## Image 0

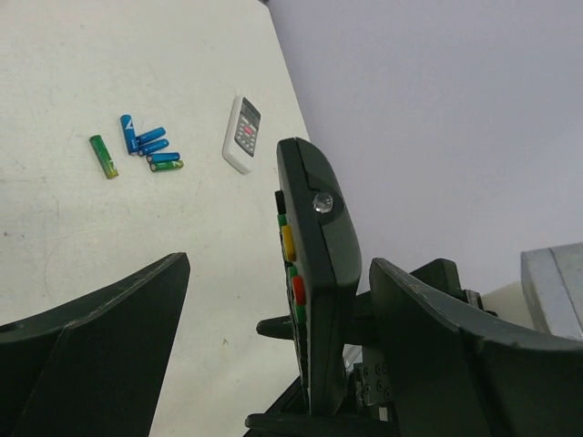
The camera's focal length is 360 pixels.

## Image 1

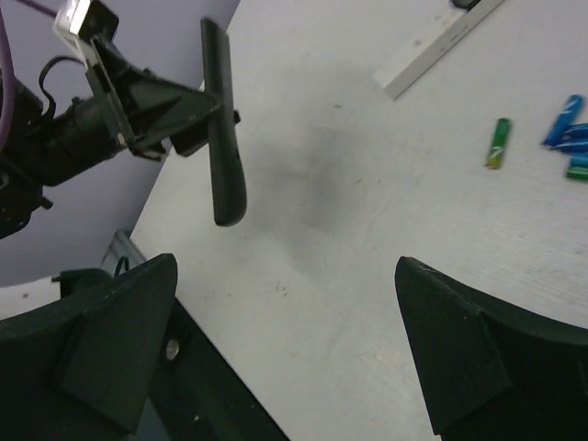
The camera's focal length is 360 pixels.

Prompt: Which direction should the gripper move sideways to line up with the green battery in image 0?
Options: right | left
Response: left

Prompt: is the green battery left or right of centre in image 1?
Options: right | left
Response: right

